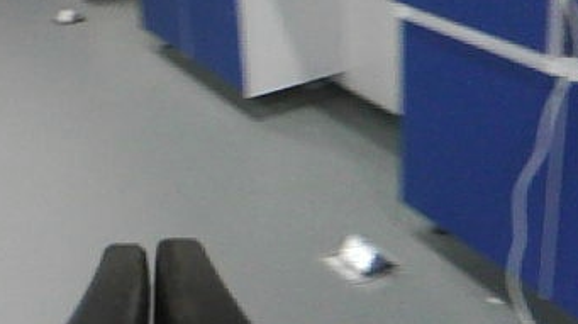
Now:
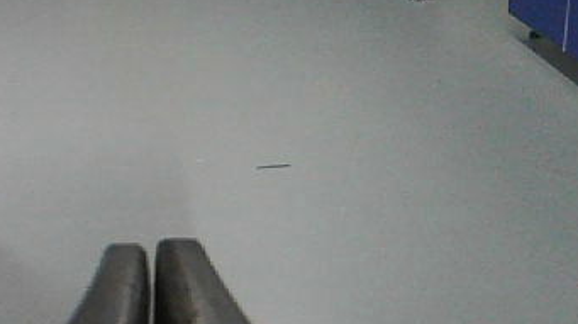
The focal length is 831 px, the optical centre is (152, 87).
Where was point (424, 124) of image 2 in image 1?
[74, 145]
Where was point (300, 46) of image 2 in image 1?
out of view
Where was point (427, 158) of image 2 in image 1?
[78, 178]
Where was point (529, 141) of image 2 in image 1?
[165, 145]
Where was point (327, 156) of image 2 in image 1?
out of view
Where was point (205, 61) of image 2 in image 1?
out of view
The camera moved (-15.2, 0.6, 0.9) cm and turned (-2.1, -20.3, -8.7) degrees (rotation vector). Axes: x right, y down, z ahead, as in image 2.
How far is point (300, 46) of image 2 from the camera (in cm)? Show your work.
In image 1: out of view, so can't triangulate
Depth ≈ 294.7 cm
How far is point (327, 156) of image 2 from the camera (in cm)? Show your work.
In image 1: out of view, so can't triangulate
Depth ≈ 218.7 cm
